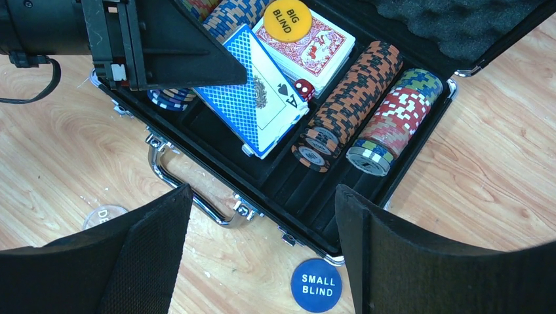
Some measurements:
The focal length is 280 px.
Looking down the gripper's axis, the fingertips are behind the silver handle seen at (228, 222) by 4.2 cm.
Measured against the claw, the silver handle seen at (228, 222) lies left.
